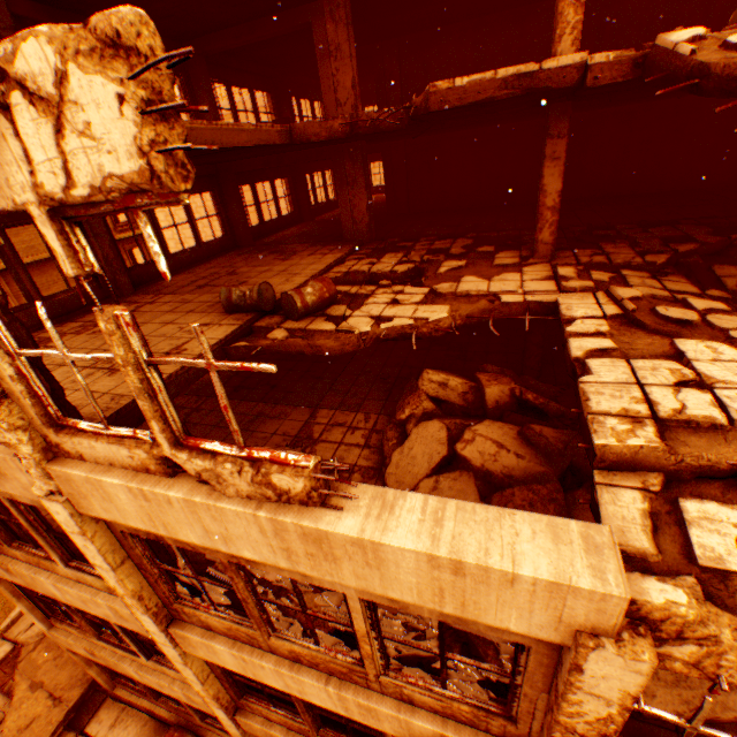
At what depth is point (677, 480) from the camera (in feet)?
10.1

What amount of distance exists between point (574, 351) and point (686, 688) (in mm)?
3457

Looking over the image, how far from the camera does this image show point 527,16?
452 inches

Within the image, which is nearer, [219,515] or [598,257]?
[219,515]

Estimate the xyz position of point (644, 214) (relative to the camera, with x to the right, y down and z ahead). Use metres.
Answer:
(7.46, -4.16, 9.97)

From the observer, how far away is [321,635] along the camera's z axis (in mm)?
4336

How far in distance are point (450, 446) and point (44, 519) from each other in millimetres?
6183

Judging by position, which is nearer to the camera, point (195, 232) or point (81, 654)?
point (81, 654)

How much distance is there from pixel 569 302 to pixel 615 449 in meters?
3.29

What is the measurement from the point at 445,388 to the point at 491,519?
4.71 metres

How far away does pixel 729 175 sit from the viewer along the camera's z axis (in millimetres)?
11859

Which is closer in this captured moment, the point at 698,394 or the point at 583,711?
the point at 583,711

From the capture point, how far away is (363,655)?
376 cm

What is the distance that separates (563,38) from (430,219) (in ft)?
25.2

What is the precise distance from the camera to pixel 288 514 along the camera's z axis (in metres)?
2.70

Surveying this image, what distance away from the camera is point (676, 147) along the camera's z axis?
11930 millimetres

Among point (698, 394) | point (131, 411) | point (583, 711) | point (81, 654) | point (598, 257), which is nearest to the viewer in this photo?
point (583, 711)

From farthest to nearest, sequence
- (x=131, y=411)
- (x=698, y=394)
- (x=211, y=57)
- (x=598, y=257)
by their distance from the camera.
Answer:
(x=211, y=57), (x=598, y=257), (x=131, y=411), (x=698, y=394)

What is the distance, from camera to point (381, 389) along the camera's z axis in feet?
31.5

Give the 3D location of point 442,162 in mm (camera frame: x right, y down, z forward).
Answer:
(2866, -7931, 14219)

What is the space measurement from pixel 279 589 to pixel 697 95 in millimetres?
7311

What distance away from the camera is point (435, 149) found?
14.1 metres

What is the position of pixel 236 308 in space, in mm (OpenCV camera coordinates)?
(-2422, -1111, 6770)
